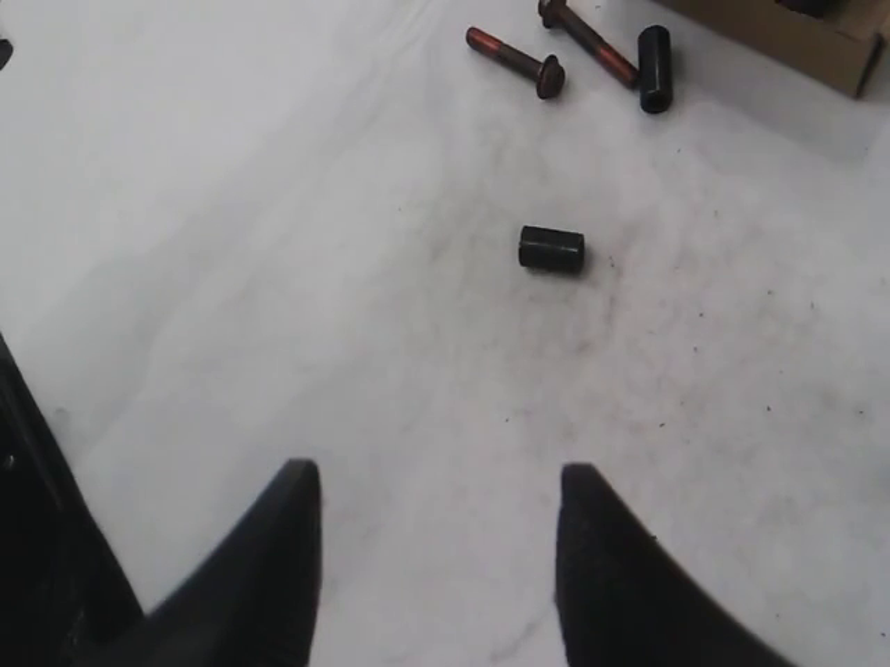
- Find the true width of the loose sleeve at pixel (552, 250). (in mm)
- 20 millimetres
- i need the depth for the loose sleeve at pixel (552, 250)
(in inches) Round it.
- 12 inches
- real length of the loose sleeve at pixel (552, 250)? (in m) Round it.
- 0.03 metres
